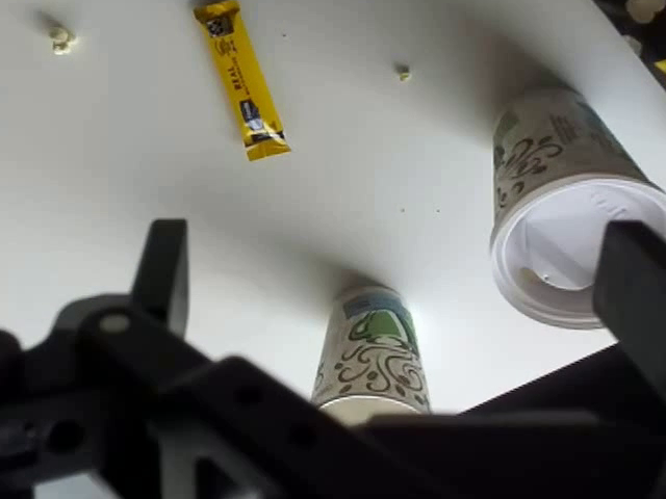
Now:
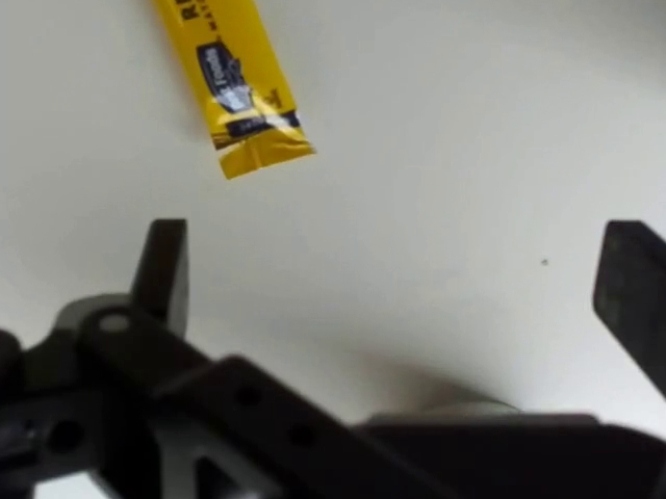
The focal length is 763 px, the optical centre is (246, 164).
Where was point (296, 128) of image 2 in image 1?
[282, 139]
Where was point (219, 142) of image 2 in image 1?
[247, 144]
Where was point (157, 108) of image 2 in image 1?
[220, 126]
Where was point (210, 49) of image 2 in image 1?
[246, 102]
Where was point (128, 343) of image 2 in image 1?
on the gripper
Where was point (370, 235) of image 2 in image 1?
[319, 193]
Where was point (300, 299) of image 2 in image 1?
[284, 225]
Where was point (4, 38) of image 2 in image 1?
[152, 92]
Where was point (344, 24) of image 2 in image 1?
[306, 94]
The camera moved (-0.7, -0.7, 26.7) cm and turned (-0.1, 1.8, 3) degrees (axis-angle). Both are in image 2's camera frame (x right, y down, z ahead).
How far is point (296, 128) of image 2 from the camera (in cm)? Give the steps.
Match in image 1: (282, 139)
Lens distortion: small
With the camera's turn undone = (282, 139) rotated by (0.1, -1.8, -3) degrees = (257, 136)
Shift in x = 257 - 296 = -39 px
Pixels from centre = 257 - 246 = 11 px
Depth = (focal length * move right - pixels from centre * move ahead) / shift = (763 * (-0.7) - 11 * 26.7) / (-39) = (-534.1 - 293.7) / (-39) = -827.8 / (-39) = 21.2 cm
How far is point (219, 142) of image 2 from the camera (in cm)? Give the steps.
Match in image 1: (247, 144)
Lens distortion: small
With the camera's turn undone = (247, 144) rotated by (0.1, -1.8, -3) degrees = (222, 143)
Shift in x = 222 - 219 = 3 px, too small to triangulate
Depth ≈ 22.4 cm
